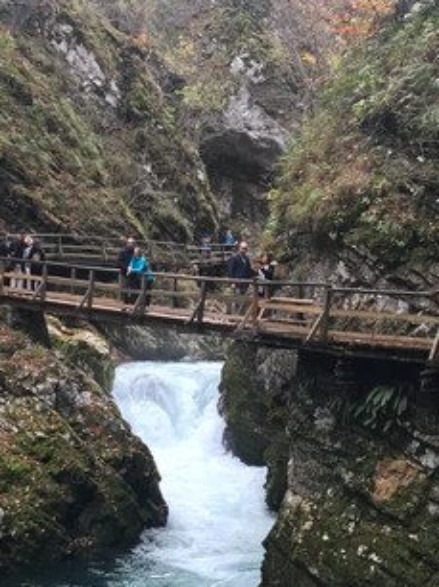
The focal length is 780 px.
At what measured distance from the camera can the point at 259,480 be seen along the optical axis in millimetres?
22021

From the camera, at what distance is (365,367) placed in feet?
46.7

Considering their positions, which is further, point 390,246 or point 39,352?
point 39,352

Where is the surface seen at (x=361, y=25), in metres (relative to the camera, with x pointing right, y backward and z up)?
(4.58, -27.35, 8.63)

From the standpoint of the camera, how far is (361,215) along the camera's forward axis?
16.1m

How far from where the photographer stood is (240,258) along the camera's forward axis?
18.9 m

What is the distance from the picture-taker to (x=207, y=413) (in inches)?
1021

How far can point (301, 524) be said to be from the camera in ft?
46.3

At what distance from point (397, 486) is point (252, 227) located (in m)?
28.2

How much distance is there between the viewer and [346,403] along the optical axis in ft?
47.6

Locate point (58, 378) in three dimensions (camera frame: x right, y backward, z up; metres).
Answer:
(-3.87, -18.39, -2.05)

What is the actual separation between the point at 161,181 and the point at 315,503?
22313mm

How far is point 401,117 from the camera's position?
1712 cm

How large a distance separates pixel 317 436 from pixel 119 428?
5.89 metres

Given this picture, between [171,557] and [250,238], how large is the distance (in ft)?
80.6

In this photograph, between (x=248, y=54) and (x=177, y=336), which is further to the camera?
(x=248, y=54)

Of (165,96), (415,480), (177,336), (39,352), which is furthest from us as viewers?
(165,96)

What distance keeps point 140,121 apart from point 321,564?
2548 cm

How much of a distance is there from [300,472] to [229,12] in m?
36.0

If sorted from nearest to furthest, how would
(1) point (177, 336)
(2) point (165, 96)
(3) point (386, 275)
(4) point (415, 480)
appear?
(4) point (415, 480) → (3) point (386, 275) → (1) point (177, 336) → (2) point (165, 96)

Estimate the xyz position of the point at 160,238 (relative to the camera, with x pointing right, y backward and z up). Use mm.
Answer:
(-2438, -32026, 2147)

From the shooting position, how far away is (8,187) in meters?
25.4

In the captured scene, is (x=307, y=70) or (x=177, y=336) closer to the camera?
(x=177, y=336)
